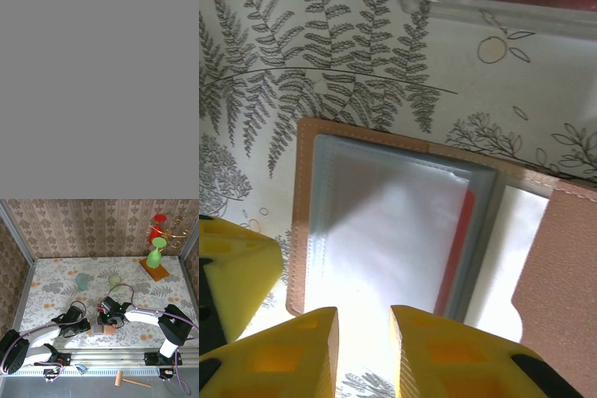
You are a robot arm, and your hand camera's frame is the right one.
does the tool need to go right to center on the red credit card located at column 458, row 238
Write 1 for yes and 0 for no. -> 1
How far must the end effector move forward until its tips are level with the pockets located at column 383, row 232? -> 3.4 centimeters from the fingertips.
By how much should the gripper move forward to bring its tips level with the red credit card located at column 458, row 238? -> Approx. 2.0 centimeters.
